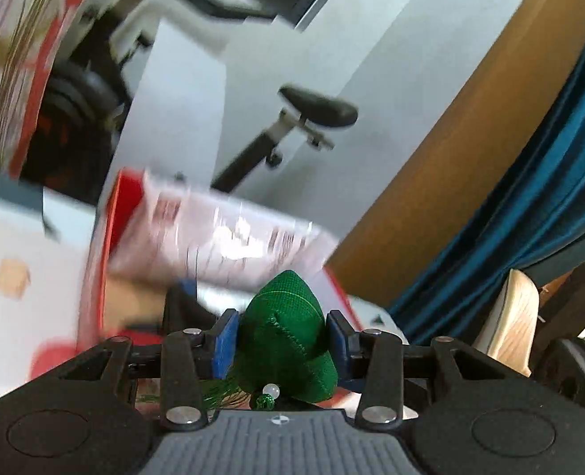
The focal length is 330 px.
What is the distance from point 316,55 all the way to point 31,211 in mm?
1080

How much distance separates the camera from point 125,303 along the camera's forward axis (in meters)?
0.350

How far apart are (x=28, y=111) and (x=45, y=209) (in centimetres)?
35.4

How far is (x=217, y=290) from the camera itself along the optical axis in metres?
0.404

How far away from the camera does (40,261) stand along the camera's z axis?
31.1 centimetres

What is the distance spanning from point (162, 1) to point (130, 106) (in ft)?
1.402

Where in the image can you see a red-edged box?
[110, 223]

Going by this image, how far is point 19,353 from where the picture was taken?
21.7 centimetres

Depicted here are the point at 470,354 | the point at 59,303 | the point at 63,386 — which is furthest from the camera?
the point at 59,303

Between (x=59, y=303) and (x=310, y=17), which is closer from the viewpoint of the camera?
(x=59, y=303)

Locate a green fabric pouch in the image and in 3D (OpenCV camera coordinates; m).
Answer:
(286, 339), at (-0.002, 0.041, 0.131)

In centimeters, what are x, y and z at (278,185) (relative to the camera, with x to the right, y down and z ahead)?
(-5.9, -21.7, 137.2)

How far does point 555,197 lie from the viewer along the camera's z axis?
783 mm

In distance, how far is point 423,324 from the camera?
1.013m

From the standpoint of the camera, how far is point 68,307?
29.7cm

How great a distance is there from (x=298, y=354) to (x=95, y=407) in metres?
0.090

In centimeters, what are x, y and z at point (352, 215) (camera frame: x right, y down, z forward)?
(17.3, -6.5, 94.9)

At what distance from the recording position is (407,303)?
1.082 m

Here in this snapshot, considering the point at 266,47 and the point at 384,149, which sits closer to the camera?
the point at 384,149
